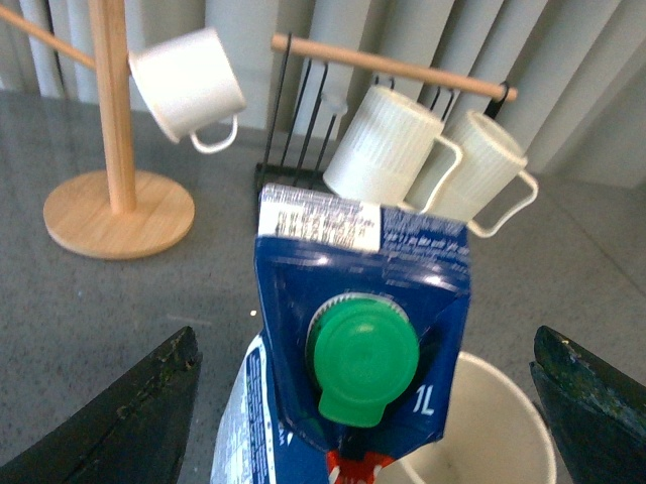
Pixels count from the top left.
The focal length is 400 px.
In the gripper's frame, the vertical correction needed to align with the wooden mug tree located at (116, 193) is 6.5 cm down.
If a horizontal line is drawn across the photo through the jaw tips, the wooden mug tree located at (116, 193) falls above it.
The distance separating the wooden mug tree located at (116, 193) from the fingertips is 32.4 cm.
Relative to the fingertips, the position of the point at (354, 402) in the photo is lower.
